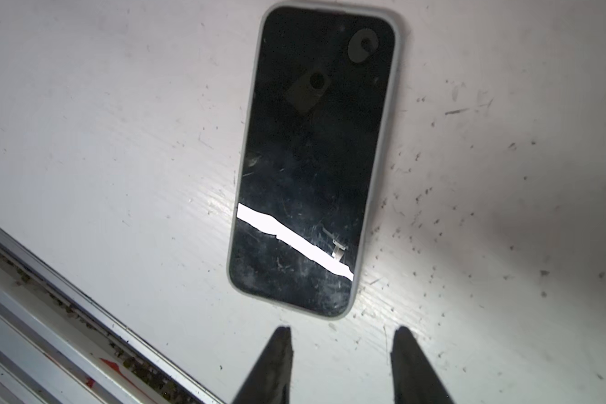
Question: How far am I from the pale grey phone case at (397, 40), measured at the fingertips? Measure in millimeters.
Answer: 123 mm

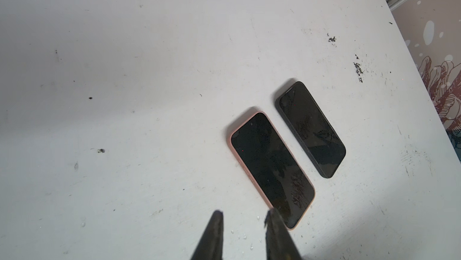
Question: How far am I from the pink-cased phone at (272, 170), measured at the fingertips? Measure in millimeters.
Answer: 198 mm

